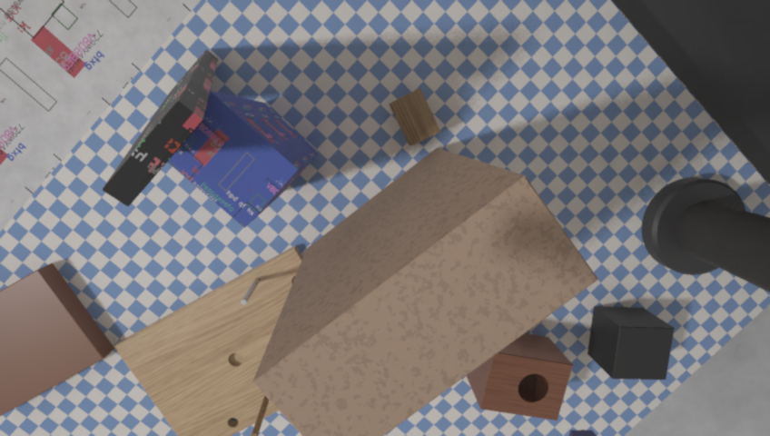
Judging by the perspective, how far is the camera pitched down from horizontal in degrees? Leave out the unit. 79
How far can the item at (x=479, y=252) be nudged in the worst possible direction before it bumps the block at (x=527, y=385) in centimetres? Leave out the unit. 10.4
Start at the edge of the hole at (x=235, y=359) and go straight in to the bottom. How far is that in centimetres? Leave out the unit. 0.6
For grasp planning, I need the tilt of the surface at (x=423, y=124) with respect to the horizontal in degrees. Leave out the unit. 0
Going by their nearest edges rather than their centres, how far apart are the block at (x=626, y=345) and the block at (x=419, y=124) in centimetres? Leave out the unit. 23.1
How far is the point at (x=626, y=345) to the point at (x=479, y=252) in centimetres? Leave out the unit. 29.8
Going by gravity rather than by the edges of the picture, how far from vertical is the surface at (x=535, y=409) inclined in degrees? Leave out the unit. 90
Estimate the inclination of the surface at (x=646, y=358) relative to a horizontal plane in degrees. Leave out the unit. 0
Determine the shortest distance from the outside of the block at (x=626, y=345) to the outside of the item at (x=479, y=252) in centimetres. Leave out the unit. 16.1
